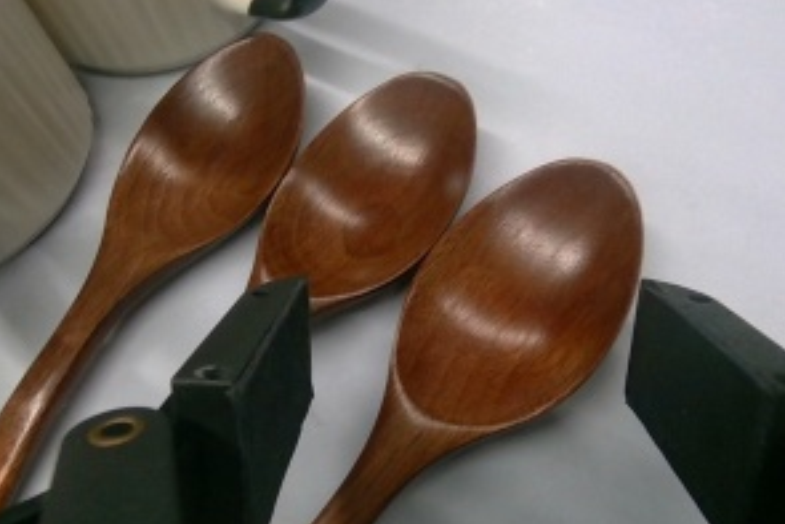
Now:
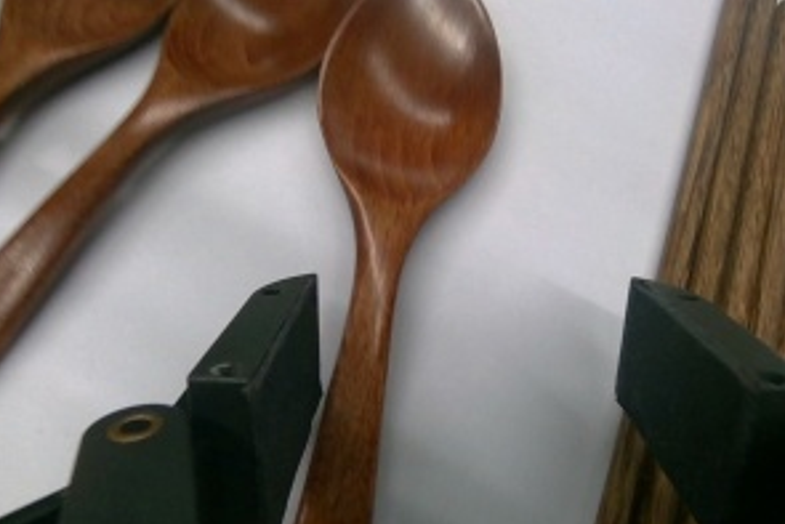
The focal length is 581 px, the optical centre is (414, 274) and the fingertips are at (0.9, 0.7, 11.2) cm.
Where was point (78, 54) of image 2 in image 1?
[179, 255]
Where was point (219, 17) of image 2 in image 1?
[312, 212]
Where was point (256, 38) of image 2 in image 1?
[354, 234]
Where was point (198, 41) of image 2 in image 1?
[293, 237]
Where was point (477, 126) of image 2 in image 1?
[586, 345]
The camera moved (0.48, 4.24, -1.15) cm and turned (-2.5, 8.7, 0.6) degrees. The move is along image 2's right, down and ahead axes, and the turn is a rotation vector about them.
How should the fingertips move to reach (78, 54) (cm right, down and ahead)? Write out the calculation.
Match in image 1: (179, 255)
Lens distortion: small
Corrected for the turn = (179, 255) rotated by (2.5, -8.7, -0.6) degrees = (68, 230)
Disparity in y = 230 − 54 = 176 px
Pixels from centre = 230 − 274 = -44 px
Depth = (focal length × move down − pixels from centre × move ahead) / disparity = (581 × 4.24 − (-44) × (-1.15)) / 176 = (2463.44 − 50.6) / 176 = 2412.84 / 176 = 13.7 cm
Right of the camera = (x − centre x) × depth / focal length = (78 − 414) × 13.7 / 581 = -7.9 cm
Down from the camera = (y − centre y) × depth / focal length = (54 − 274) × 13.7 / 581 = -5.2 cm
From the fingertips = (right, down, depth) − fingertips = (-7.9, -5.2, 13.7) − (0.9, 0.7, 11.2) = (-8.8, -5.9, 2.5) cm
Between the fingers? no
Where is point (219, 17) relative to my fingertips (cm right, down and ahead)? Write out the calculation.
Match in image 1: (312, 212)
Lens distortion: small
Corrected for the turn = (312, 212) rotated by (2.5, -8.7, -0.6) degrees = (216, 185)
Disparity in y = 185 − 17 = 168 px
Pixels from centre = 185 − 274 = -89 px
Depth = (focal length × move down − pixels from centre × move ahead) / disparity = (581 × 4.24 − (-89) × (-1.15)) / 168 = (2463.44 − 102.35) / 168 = 2361.09 / 168 = 14.1 cm
Right of the camera = (x − centre x) × depth / focal length = (219 − 414) × 14.1 / 581 = -4.7 cm
Down from the camera = (y − centre y) × depth / focal length = (17 − 274) × 14.1 / 581 = -6.2 cm
From the fingertips = (right, down, depth) − fingertips = (-4.7, -6.2, 14.1) − (0.9, 0.7, 11.2) = (-5.6, -6.9, 2.9) cm
Between the fingers? no
